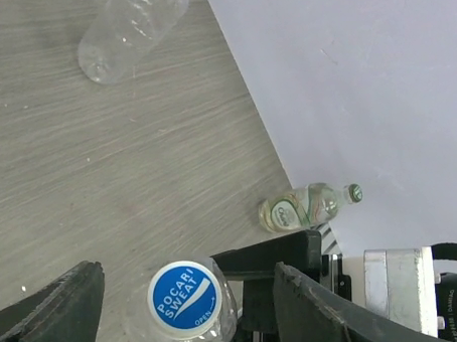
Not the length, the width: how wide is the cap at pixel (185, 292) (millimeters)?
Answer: 30 mm
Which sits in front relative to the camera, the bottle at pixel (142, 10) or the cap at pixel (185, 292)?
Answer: the cap
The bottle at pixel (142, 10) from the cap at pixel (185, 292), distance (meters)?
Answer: 0.366 m
